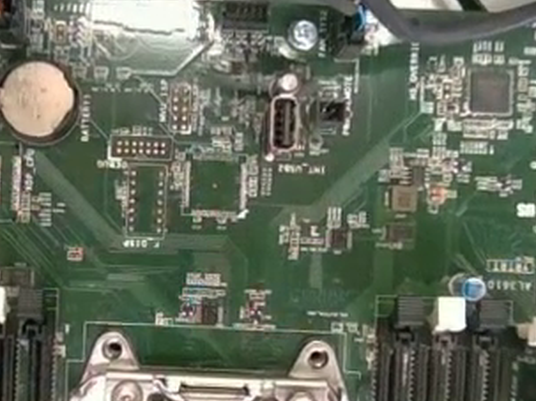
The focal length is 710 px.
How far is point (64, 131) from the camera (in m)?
0.189
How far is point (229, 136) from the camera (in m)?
0.191
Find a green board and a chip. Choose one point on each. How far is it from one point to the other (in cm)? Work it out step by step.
Green board: at (156, 226), depth ≈ 19.1 cm
Chip: at (490, 85), depth ≈ 19.0 cm
Offset in the image plane ≈ 9.9 cm
Depth offset = 19.1 - 19.0 = 0.1 cm
Total distance = √(offset in the image plane² + depth offset²) = √(9.9² + 0.1²) = 9.9 cm
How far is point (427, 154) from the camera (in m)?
0.190
